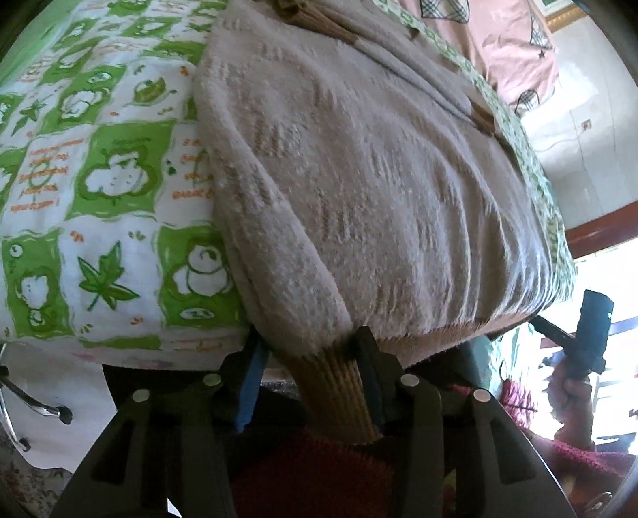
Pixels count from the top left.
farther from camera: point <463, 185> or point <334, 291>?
point <463, 185>
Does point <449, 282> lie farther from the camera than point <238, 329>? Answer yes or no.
yes
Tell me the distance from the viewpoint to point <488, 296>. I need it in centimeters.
19.1 cm
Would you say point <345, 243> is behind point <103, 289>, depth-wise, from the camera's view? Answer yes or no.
yes
